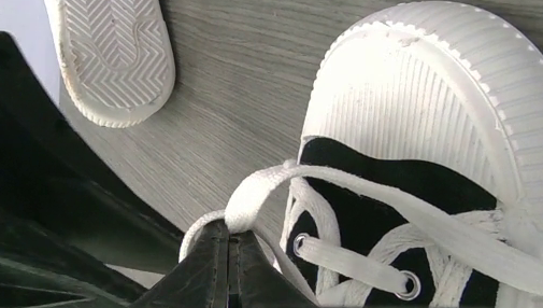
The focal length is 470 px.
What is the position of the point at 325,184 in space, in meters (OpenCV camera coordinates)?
(0.019, 0.011, 0.165)

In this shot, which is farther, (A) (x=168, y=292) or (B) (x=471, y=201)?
(B) (x=471, y=201)

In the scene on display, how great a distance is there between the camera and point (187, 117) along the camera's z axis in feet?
1.076

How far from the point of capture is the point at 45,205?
6.93 inches

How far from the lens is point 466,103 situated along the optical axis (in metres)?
0.129

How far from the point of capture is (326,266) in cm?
15.2

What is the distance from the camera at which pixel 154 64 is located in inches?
12.56

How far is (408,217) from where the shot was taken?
0.134m

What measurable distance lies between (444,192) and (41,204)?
0.479 ft

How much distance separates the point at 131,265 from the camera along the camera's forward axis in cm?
18.2

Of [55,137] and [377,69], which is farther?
[55,137]

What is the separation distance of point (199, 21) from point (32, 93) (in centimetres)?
16.0

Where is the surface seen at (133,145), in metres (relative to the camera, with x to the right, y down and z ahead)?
(-0.123, -0.007, 0.407)

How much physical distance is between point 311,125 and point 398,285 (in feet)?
0.214

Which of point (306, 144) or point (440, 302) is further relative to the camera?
point (306, 144)

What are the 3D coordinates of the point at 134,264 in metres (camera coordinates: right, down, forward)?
(-0.055, 0.044, 0.181)

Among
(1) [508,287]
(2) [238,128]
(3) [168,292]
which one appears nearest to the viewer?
(3) [168,292]

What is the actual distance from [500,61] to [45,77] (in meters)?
0.644

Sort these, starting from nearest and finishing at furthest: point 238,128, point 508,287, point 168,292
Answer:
point 168,292 → point 508,287 → point 238,128

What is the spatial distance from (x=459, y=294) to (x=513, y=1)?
3.74 inches

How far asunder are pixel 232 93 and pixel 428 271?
0.584 feet

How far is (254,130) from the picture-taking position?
0.267 m

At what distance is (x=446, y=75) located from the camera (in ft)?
0.434
